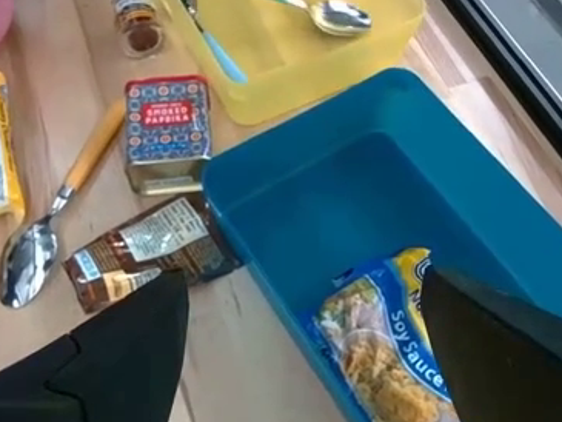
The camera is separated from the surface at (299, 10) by 49.7 cm.
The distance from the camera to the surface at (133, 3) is 44.0 cm.
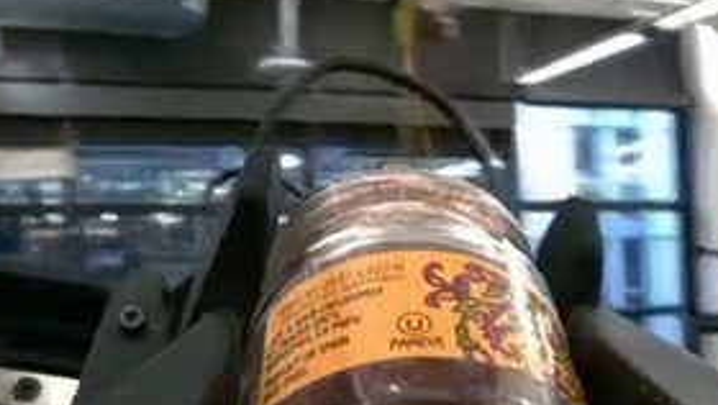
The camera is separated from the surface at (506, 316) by 9.0 cm.
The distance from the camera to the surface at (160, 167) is 424.6 cm.
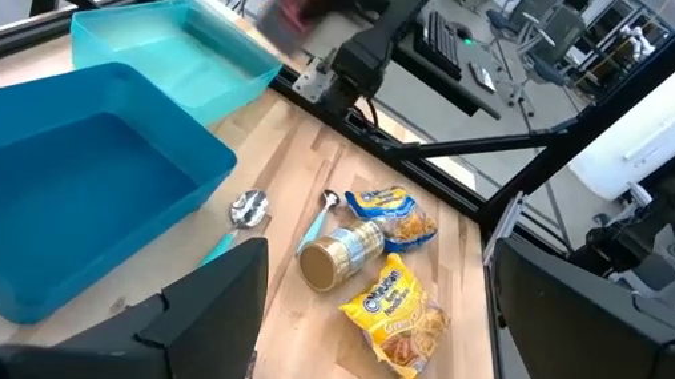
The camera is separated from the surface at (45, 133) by 45.5 cm.
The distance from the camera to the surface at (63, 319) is 35.4 cm.
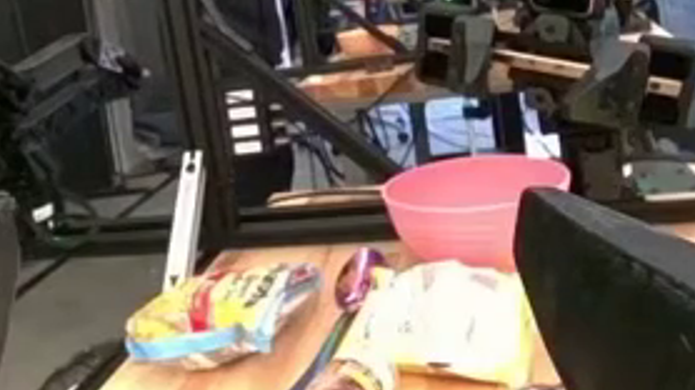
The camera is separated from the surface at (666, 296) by 9.2 cm.
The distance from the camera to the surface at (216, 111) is 80.3 cm.
